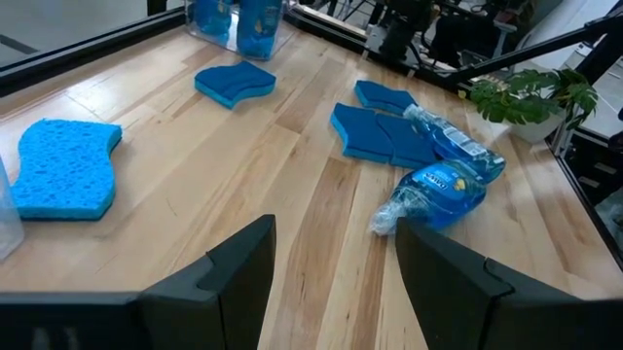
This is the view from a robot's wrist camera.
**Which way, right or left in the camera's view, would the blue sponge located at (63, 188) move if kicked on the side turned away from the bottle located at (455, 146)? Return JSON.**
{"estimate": "right"}

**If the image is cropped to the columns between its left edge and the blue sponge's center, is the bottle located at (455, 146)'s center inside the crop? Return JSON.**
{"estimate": "no"}

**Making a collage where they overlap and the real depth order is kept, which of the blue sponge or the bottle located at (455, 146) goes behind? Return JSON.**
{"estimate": "the bottle"}

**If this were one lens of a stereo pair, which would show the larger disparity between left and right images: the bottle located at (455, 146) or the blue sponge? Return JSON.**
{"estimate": "the blue sponge"}

